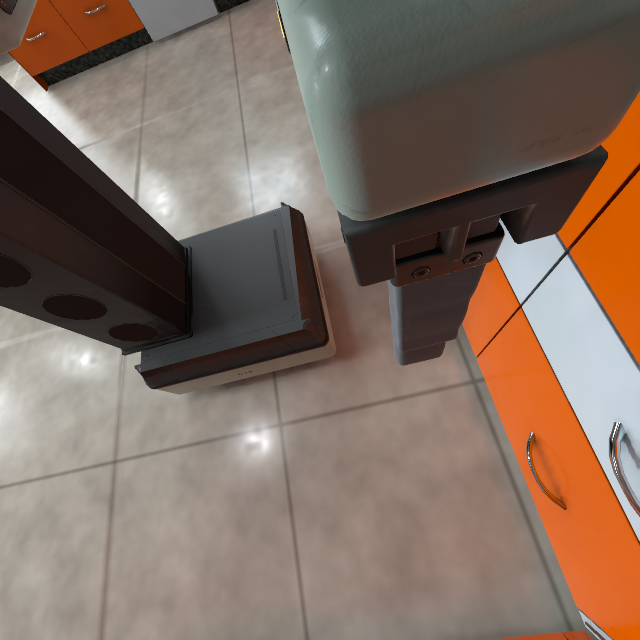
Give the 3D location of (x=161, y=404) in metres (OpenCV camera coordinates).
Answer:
(-0.564, 0.301, 1.124)

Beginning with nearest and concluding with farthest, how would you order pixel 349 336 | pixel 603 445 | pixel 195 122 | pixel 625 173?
pixel 625 173 < pixel 603 445 < pixel 349 336 < pixel 195 122

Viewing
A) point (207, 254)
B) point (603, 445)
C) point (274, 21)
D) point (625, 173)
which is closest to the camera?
point (625, 173)

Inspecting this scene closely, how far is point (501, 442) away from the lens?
0.847 metres

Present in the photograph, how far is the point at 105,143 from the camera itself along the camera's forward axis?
1.835 meters

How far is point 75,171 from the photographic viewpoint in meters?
0.629

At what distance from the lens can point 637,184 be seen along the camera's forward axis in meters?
0.274

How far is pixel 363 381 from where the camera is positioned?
991mm

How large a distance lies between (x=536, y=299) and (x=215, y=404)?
0.963m

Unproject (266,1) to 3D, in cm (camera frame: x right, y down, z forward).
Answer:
(-34.1, -203.3, 201.4)

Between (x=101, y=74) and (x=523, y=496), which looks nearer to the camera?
(x=523, y=496)

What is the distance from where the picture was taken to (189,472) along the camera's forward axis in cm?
101.1

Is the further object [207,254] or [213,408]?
[213,408]

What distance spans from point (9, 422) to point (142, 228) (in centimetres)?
110.7

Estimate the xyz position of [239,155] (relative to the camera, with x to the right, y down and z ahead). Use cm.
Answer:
(-38.9, -79.4, 152.4)

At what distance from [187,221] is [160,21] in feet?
5.392

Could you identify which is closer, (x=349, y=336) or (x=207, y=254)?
(x=207, y=254)

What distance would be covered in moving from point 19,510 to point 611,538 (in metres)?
1.637

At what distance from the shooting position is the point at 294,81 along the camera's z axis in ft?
5.379

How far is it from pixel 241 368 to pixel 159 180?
1.227m

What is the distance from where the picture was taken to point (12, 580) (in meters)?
1.013

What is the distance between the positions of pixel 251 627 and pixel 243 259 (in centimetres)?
98.8

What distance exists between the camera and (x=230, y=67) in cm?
182.7
